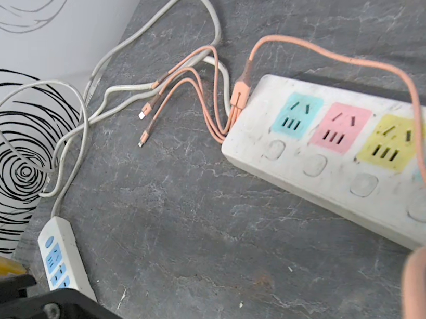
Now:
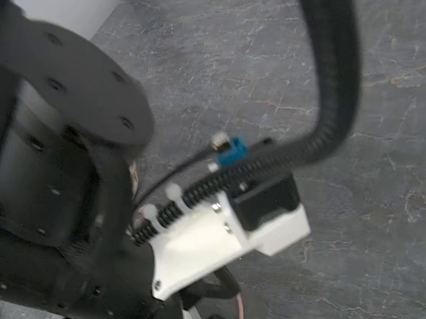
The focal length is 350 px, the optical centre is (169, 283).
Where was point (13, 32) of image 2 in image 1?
moved
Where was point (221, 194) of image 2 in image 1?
moved
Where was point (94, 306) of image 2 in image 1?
moved
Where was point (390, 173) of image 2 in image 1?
out of view
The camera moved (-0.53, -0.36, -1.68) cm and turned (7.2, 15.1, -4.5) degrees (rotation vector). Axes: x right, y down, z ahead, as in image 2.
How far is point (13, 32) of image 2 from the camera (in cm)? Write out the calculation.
Same point in image 1: it moved, so can't triangulate
Depth by eye ≈ 11.3 cm
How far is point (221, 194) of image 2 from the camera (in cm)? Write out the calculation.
Same point in image 1: it moved, so can't triangulate
Depth by eye ≈ 17.2 cm
